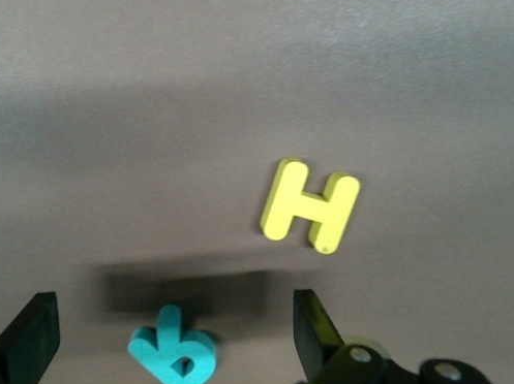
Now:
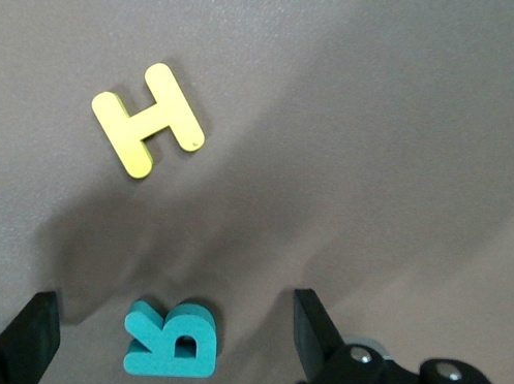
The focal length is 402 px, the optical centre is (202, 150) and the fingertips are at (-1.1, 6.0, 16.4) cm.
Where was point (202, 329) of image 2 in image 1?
[201, 353]
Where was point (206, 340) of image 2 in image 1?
[204, 360]
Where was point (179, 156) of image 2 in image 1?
[301, 244]
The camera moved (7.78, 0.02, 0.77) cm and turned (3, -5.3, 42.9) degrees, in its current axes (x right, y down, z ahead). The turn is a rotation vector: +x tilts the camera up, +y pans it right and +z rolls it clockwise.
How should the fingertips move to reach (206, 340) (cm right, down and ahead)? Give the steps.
Same point in image 1: (204, 360)
Lens distortion: small
With the camera's turn undone = (204, 360) rotated by (-3, 5.3, -42.9) degrees = (396, 316)
Parallax in x = 396 - 206 = 190 px
Pixels from centre = 396 - 202 = 194 px
Depth = (focal length * move right - pixels from centre * move ahead) / parallax = (402 * 7.78 - 194 * 0.77) / 190 = (3127.56 - 149.38) / 190 = 2978.18 / 190 = 15.7 cm
Right of the camera = (x - centre x) * depth / focal length = (206 - 202) * 15.7 / 402 = 0.2 cm
Down from the camera = (y - centre y) * depth / focal length = (340 - 150) * 15.7 / 402 = 7.4 cm
From the fingertips = (right, down, depth) - fingertips = (0.2, 7.4, 15.7) - (-1.1, 6.0, 16.4) = (1.3, 1.4, -0.7) cm
Between the fingers? maybe
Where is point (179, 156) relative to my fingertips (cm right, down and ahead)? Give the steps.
Same point in image 1: (301, 244)
Lens distortion: small
With the camera's turn undone = (301, 244) rotated by (-3, 5.3, -42.9) degrees = (386, 157)
Parallax in x = 386 - 179 = 207 px
Pixels from centre = 386 - 202 = 184 px
Depth = (focal length * move right - pixels from centre * move ahead) / parallax = (402 * 7.78 - 184 * 0.77) / 207 = (3127.56 - 141.68) / 207 = 2985.88 / 207 = 14.4 cm
Right of the camera = (x - centre x) * depth / focal length = (179 - 202) * 14.4 / 402 = -0.8 cm
Down from the camera = (y - centre y) * depth / focal length = (156 - 150) * 14.4 / 402 = 0.2 cm
From the fingertips = (right, down, depth) - fingertips = (-0.8, 0.2, 14.4) - (-1.1, 6.0, 16.4) = (0.3, -5.8, -2.0) cm
Between the fingers? no
